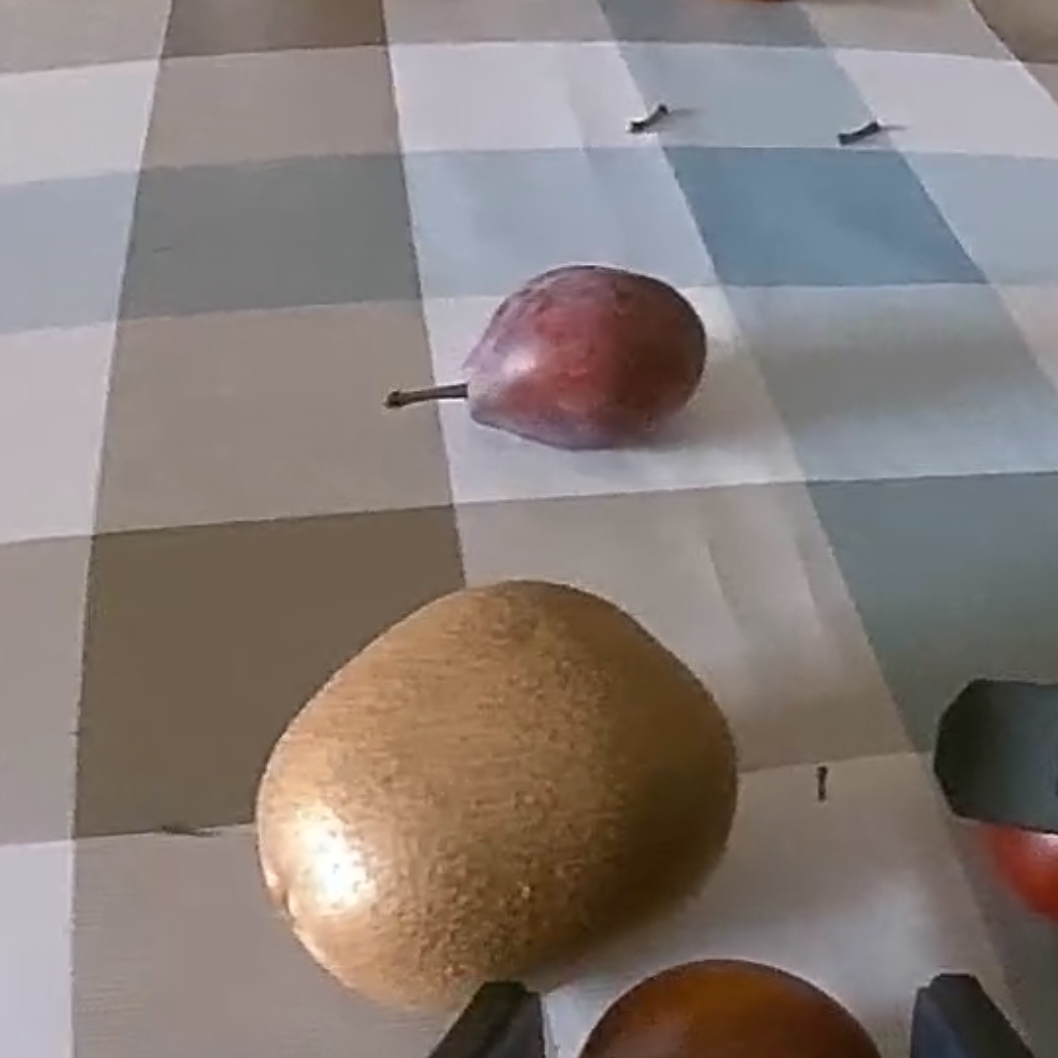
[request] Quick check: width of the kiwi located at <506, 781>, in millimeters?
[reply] 57 millimeters or so.
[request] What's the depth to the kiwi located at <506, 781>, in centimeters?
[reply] The depth is 16.4 centimeters.
